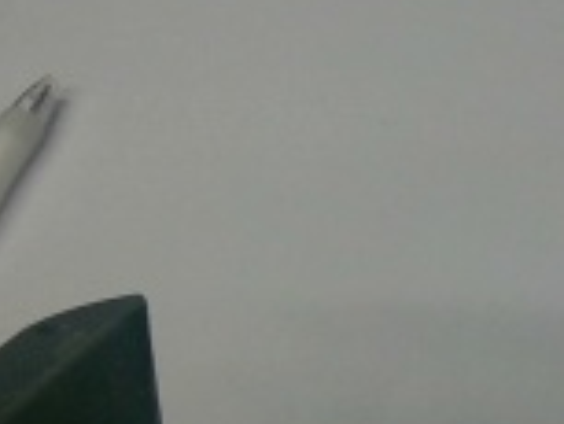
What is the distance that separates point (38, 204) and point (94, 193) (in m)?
0.01

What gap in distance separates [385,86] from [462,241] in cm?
5.7

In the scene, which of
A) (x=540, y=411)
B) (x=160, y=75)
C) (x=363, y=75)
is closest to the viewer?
(x=540, y=411)

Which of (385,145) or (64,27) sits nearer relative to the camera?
(385,145)

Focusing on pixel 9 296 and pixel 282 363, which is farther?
pixel 9 296

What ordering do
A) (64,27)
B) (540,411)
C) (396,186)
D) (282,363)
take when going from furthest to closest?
(64,27), (396,186), (282,363), (540,411)

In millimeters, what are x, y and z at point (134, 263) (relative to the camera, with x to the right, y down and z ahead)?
(-33, 12, 201)

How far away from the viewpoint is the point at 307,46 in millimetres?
234

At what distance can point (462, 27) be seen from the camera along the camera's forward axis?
218mm

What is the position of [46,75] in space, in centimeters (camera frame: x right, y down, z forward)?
(-6.7, -4.0, 26.3)

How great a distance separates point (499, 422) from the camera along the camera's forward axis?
5.67 inches

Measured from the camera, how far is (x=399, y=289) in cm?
17.1

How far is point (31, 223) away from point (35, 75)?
0.06 meters

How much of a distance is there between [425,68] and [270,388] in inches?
3.79

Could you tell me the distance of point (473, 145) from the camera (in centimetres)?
19.0

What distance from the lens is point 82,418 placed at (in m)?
0.08

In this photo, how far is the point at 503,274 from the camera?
0.538ft

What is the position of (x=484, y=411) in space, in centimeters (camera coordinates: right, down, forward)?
(3.8, 3.8, 14.6)

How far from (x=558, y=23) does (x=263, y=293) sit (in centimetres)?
10.6

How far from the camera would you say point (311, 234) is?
189mm

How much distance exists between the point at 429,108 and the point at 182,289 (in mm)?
74

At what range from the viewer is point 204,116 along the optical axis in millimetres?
228
